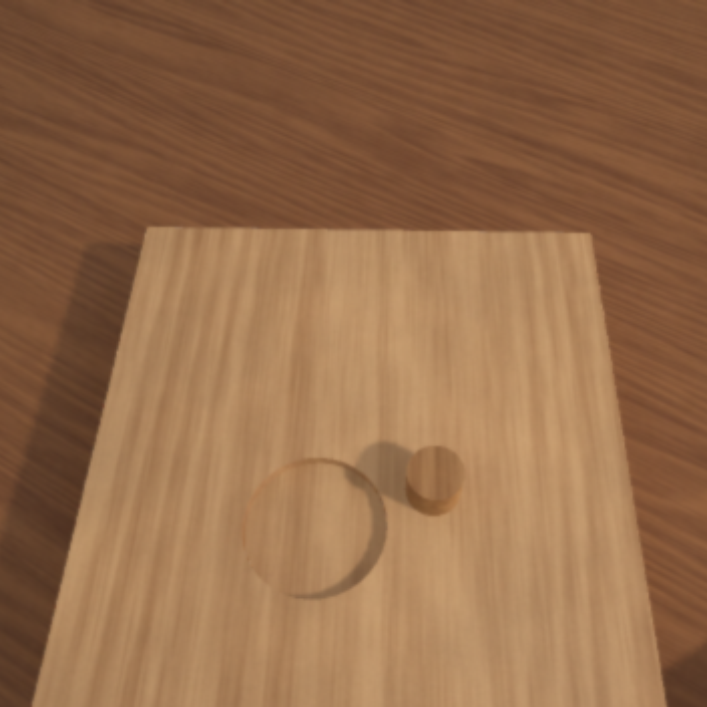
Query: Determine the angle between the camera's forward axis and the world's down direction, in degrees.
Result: 31
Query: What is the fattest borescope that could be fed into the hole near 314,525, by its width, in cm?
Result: 5.2
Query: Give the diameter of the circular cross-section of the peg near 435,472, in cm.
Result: 2.0
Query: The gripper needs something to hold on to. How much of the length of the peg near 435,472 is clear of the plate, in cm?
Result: 1.7
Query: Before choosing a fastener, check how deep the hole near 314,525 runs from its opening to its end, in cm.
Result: 0.5
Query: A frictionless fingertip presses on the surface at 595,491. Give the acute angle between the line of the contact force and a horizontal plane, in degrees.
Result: 90
